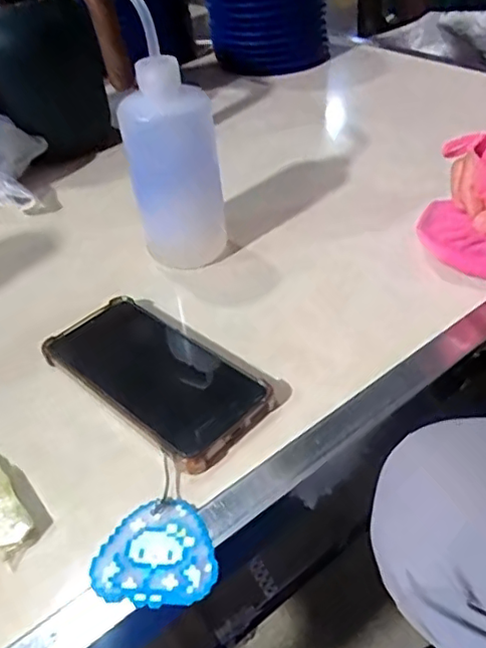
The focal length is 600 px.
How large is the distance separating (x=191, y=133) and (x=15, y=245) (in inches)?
8.77

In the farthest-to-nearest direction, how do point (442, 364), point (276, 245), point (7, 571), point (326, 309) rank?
1. point (276, 245)
2. point (326, 309)
3. point (442, 364)
4. point (7, 571)

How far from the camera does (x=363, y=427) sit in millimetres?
372

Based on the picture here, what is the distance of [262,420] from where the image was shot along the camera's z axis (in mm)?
379

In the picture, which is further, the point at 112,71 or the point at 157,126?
the point at 112,71

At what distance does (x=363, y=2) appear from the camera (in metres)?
2.081

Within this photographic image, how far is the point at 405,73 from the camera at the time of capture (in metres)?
0.842

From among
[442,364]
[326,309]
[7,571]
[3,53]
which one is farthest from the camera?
[3,53]

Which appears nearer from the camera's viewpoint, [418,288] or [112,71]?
[418,288]

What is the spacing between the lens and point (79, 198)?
0.641 metres

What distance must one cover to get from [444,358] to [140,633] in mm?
250

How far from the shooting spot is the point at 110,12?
2.081 feet

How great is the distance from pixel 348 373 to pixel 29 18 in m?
0.491

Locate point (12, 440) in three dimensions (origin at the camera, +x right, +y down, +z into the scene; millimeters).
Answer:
(-147, 74, 389)

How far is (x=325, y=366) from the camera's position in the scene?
0.411 meters

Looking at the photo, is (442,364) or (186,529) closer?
(186,529)

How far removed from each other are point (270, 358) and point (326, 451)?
8.4 centimetres

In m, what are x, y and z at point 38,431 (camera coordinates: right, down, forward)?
(-0.131, 0.069, 0.392)

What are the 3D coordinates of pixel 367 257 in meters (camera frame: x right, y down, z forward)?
(0.105, -0.056, 0.509)

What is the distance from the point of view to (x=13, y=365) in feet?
1.465

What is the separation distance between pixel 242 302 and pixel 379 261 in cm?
12.4

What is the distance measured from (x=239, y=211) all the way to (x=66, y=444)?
0.919 ft

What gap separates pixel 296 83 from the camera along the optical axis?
817 millimetres
